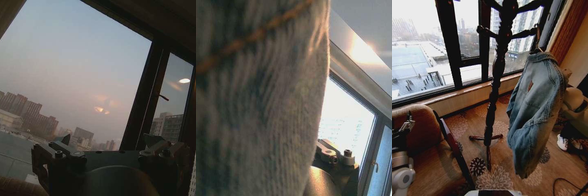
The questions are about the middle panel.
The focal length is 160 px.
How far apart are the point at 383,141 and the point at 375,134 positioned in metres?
0.168

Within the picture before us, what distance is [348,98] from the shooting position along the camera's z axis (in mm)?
2024

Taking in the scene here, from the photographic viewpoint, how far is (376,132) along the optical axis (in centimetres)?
210.4

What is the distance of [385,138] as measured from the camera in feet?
7.132

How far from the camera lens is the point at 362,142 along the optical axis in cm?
205.5

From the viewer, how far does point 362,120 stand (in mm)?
2093

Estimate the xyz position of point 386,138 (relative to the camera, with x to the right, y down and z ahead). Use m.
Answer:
(1.204, 0.529, 2.178)

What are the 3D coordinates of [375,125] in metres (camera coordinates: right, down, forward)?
(1.046, 0.349, 2.122)

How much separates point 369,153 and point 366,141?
0.505 ft

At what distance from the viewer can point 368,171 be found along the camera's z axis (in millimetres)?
1955

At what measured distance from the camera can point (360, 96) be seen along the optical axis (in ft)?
6.641

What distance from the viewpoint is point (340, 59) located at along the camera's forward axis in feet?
5.607

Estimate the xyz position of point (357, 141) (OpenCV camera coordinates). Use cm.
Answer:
(78.6, 53.9, 202.9)

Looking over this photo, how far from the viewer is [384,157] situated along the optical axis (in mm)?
2111
